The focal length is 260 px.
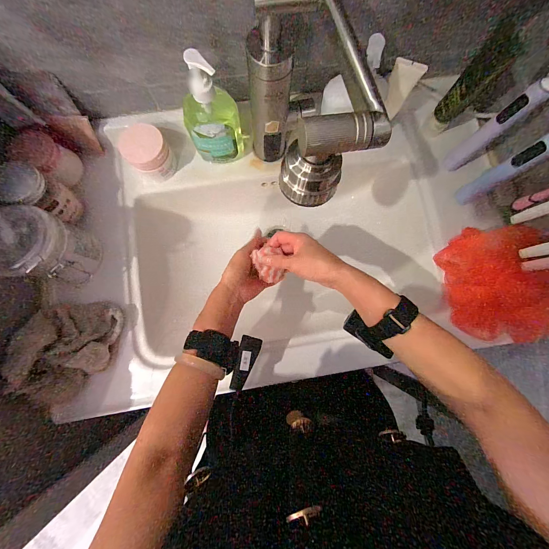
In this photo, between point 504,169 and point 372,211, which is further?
point 372,211

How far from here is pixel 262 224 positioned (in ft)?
2.01

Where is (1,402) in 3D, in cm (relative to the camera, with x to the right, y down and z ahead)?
(-33.5, 15.6, 32.3)

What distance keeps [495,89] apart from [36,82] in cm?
64.5

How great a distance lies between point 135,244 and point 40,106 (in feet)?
0.77

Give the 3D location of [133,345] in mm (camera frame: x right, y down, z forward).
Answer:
(-231, 116, 431)

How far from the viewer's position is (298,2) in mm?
242

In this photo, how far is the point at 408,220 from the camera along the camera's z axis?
509mm

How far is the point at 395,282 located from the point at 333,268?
0.882ft

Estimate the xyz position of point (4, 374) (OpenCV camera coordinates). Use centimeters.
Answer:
(-33.5, 12.4, 32.7)

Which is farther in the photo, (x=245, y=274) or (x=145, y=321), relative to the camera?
(x=145, y=321)

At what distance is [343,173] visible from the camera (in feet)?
1.86

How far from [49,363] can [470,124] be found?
72.1 cm

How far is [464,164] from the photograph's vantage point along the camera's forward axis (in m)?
0.43

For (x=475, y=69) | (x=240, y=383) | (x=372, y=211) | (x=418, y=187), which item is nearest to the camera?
(x=240, y=383)

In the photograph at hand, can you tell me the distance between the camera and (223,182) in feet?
1.80

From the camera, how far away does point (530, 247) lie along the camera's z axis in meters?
0.36

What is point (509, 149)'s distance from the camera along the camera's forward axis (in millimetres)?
356

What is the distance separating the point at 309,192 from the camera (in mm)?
229

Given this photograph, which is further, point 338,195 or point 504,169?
point 338,195

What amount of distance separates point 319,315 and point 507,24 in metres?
0.50

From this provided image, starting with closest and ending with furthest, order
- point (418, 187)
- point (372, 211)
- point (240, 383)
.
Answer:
point (240, 383) → point (418, 187) → point (372, 211)

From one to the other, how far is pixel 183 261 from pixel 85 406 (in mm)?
285
